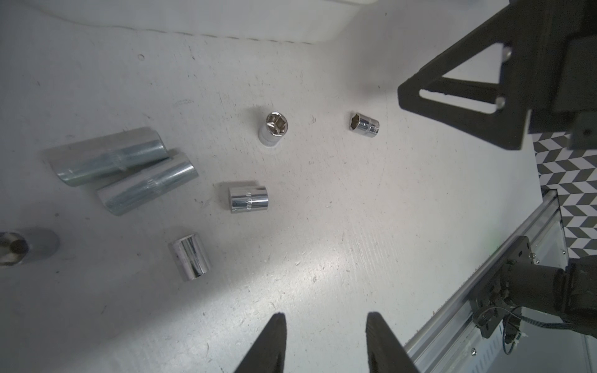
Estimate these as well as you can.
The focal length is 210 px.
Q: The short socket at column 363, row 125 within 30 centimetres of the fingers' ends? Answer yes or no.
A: Yes.
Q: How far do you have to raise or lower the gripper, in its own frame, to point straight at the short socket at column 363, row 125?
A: Up 5.3 centimetres.
